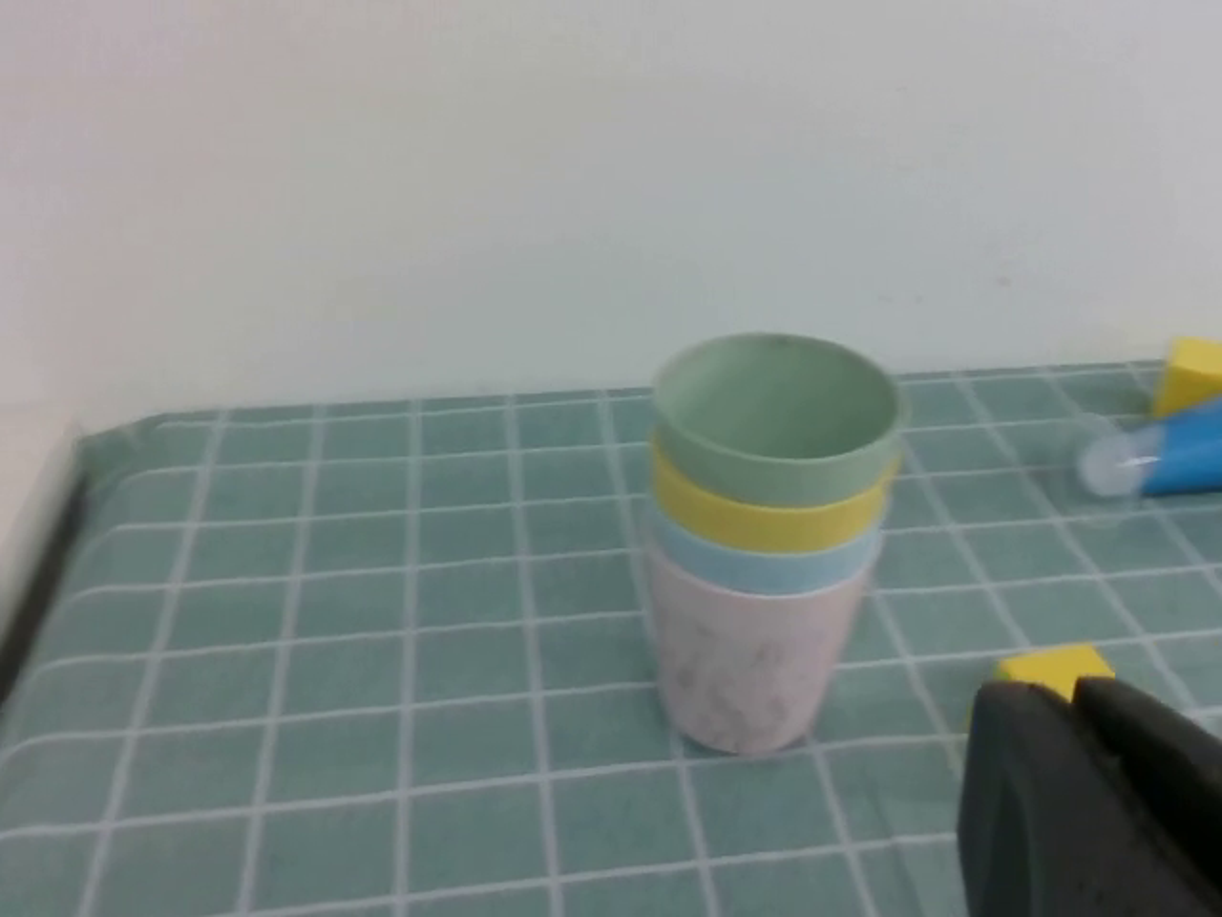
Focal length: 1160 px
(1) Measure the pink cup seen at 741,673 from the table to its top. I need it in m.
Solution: Its top is 0.084 meters up.
